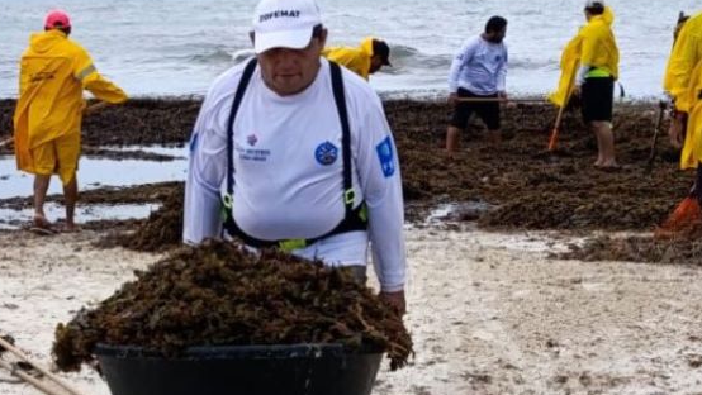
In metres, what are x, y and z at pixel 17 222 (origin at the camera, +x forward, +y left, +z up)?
(12.20, 2.72, -0.20)

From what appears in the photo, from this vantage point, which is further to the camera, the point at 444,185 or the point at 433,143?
the point at 433,143

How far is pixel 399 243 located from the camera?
4.31 m

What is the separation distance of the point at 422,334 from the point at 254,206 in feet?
11.7

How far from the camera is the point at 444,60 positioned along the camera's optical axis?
38.3m

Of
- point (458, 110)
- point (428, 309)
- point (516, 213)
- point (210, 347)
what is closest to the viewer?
point (210, 347)

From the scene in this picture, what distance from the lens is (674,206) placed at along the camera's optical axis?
1145 centimetres

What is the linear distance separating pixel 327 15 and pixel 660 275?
216 ft

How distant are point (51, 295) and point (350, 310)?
512 centimetres

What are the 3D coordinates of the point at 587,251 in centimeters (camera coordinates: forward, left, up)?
(988, -153, -35)

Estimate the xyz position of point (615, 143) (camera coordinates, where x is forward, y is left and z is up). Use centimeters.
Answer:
(1630, -281, 57)

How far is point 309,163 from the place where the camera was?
4.14m

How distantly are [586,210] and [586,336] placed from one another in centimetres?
399

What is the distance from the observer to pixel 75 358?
3680mm

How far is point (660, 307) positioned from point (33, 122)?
5.24 m

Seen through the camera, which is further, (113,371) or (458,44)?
(458,44)

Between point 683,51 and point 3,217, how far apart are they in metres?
6.22

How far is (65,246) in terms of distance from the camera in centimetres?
1043

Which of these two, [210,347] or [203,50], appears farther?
[203,50]

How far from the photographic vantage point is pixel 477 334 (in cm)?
765

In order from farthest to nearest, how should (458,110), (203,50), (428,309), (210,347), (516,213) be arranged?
(203,50), (458,110), (516,213), (428,309), (210,347)

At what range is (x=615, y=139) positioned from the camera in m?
16.7

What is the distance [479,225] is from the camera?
11.4 meters
